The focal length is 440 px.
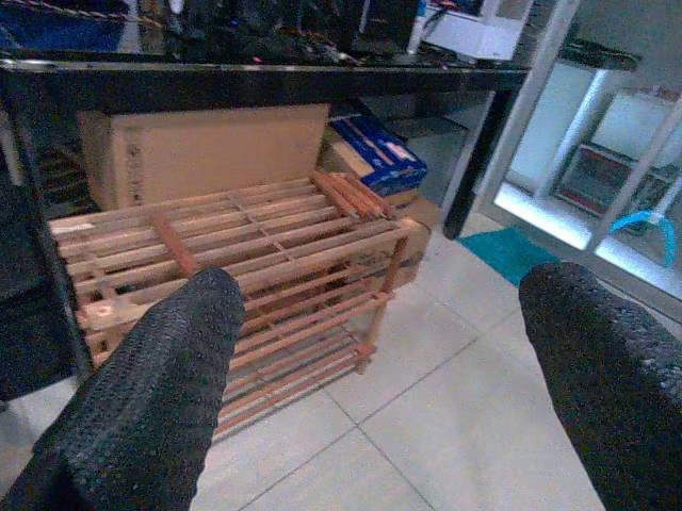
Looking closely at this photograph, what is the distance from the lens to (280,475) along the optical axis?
2.874 feet

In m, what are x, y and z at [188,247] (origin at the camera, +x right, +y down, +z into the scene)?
(-0.235, -0.018, 0.657)

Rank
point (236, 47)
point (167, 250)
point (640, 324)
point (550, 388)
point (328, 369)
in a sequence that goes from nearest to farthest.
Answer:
point (640, 324) → point (550, 388) → point (167, 250) → point (236, 47) → point (328, 369)

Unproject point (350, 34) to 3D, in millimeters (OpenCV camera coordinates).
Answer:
(16, -455, 859)

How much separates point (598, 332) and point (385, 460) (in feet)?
3.212

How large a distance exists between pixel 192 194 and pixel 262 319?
27.2 cm

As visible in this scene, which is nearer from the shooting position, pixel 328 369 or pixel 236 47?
pixel 236 47

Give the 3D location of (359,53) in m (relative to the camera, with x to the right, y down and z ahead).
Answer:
(0.037, -0.436, 0.901)

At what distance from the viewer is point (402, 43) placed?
37.37 inches

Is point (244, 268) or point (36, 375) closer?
point (244, 268)

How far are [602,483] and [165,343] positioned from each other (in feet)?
0.249

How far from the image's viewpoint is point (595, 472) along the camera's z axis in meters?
0.073

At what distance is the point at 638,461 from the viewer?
62mm

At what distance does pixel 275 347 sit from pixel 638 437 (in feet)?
2.507

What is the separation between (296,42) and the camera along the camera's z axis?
2.907ft

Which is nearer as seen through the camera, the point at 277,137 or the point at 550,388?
the point at 550,388

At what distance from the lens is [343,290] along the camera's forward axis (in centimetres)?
95.6

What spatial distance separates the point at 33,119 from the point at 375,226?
1.888 ft

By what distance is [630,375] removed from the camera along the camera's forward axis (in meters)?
0.065

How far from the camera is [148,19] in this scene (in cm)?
81.7

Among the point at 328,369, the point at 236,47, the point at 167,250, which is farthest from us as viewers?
the point at 328,369

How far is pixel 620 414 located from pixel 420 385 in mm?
1126

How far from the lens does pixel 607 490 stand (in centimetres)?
7.0
